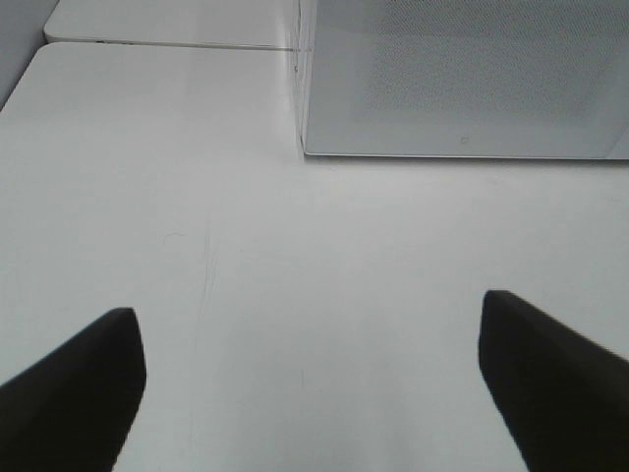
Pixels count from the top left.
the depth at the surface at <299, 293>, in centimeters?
Around 42.4 cm.
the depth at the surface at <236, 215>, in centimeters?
Around 48.0 cm.
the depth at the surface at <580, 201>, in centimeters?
Around 52.8 cm.
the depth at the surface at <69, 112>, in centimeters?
Around 57.1 cm.
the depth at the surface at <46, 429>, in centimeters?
Around 8.0 cm.
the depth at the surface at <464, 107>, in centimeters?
Around 49.3 cm.
